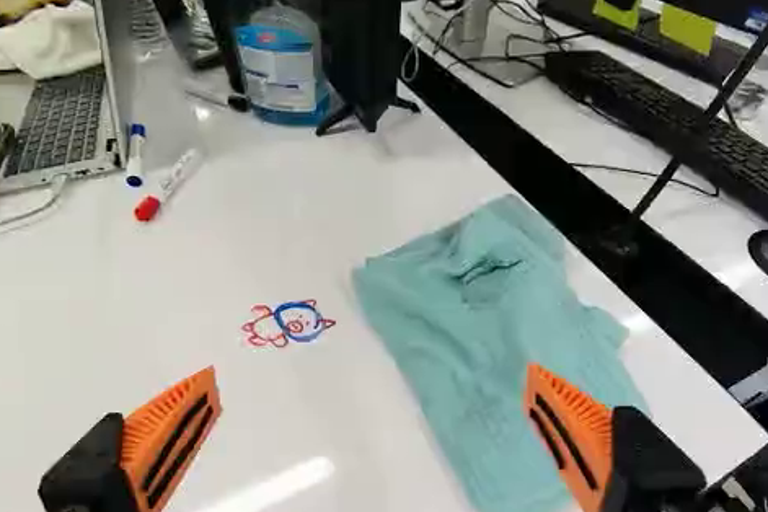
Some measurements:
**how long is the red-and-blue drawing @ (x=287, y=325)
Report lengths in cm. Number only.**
8.1

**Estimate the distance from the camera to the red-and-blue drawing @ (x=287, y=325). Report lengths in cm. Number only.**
35.1

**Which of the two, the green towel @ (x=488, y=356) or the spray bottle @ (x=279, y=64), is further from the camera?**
spray bottle

